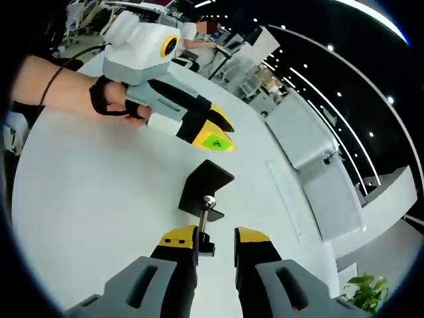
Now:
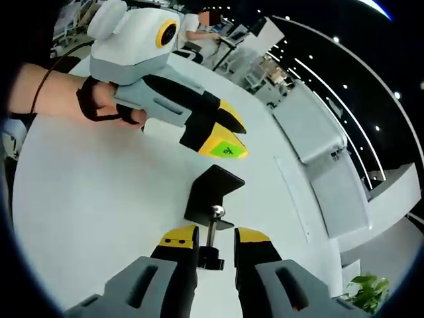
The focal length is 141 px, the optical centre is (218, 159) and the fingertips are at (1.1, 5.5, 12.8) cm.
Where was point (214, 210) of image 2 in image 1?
[206, 200]
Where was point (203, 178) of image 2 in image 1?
[197, 172]
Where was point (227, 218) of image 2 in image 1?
[218, 209]
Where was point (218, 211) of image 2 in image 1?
[210, 201]
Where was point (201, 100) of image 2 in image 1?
[196, 102]
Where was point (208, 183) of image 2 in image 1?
[201, 176]
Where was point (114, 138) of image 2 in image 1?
[118, 134]
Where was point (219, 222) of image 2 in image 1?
[211, 212]
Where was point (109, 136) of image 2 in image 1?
[113, 132]
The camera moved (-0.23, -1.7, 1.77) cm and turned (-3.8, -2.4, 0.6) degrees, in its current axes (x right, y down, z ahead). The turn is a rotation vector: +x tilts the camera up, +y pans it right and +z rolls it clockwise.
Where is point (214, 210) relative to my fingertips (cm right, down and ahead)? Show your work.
Match in image 1: (206, 200)
Lens distortion: small
With the camera's turn undone = (206, 200) rotated by (3.8, 2.4, -0.6) degrees = (212, 190)
Parallax in y = 190 − 210 = -20 px
Pixels from centre = 190 − 159 = 31 px
Depth = (focal length × move down − pixels from centre × move ahead) / parallax = (141 × (-1.7) − 31 × 1.77) / (-20) = (-239.7 − 54.87) / (-20) = -294.57 / (-20) = 14.7 cm
Right of the camera ≈ -0.5 cm
Down from the camera ≈ 5.6 cm
From the fingertips = (right, down, depth) − fingertips = (-0.5, 5.6, 14.7) − (1.1, 5.5, 12.8) = (-1.6, 0.1, 1.9) cm
Between the fingers? no
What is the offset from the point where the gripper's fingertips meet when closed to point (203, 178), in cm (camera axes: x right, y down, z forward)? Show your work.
Match in image 1: (197, 172)
Lens distortion: small
With the camera's turn undone = (197, 172) rotated by (3.8, 2.4, -0.6) degrees = (203, 163)
Parallax in y = 163 − 178 = -15 px
Pixels from centre = 163 − 159 = 4 px
Depth = (focal length × move down − pixels from centre × move ahead) / parallax = (141 × (-1.7) − 4 × 1.77) / (-15) = (-239.7 − 7.08) / (-15) = -246.78 / (-15) = 16.5 cm
Right of the camera = (x − centre x) × depth / focal length = (203 − 218) × 16.5 / 141 = -1.8 cm
Down from the camera = (y − centre y) × depth / focal length = (178 − 159) × 16.5 / 141 = 2.2 cm
From the fingertips = (right, down, depth) − fingertips = (-1.8, 2.2, 16.5) − (1.1, 5.5, 12.8) = (-2.9, -3.3, 3.7) cm
Between the fingers? no
